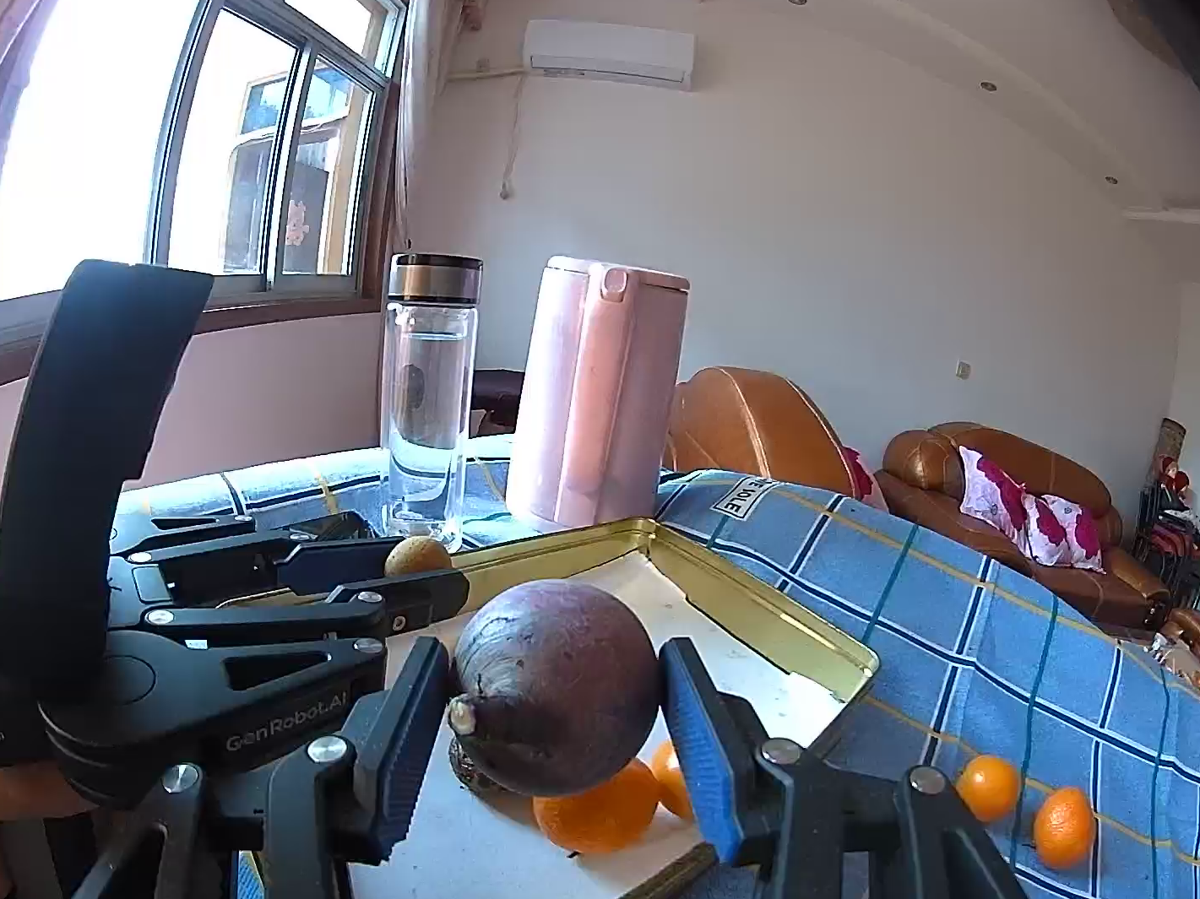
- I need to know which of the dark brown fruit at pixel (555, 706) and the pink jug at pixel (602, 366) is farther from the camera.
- the pink jug
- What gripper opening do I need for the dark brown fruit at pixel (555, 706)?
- approximately 4.4cm
